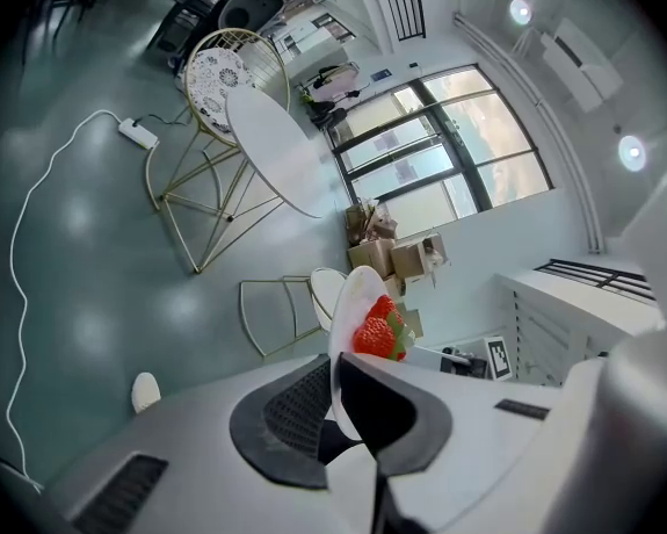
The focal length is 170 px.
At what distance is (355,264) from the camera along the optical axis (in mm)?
2709

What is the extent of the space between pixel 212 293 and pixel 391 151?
4219 millimetres

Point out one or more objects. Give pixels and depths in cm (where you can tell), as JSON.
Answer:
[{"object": "plate", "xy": [353, 309]}, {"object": "strawberries", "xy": [377, 332]}, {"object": "table", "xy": [278, 149], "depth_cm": 44.0}]

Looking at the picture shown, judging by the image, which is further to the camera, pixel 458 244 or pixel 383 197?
pixel 383 197

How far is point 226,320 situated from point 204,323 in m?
0.120

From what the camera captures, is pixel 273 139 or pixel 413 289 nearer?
pixel 273 139

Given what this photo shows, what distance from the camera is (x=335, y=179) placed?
3421 mm

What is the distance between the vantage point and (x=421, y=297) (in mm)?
3292

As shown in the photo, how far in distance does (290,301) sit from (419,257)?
193.4 centimetres

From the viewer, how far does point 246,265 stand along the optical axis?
3.358 ft

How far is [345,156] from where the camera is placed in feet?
12.534

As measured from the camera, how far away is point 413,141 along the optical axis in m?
3.185

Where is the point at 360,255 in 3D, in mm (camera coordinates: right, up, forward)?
(407, 169, 2657)

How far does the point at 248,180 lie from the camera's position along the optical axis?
48.34 inches

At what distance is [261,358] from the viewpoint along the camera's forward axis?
905 millimetres

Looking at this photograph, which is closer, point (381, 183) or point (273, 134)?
point (273, 134)

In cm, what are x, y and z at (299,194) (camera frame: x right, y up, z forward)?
(-9.4, 20.3, 46.6)

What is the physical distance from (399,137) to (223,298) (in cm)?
442.9
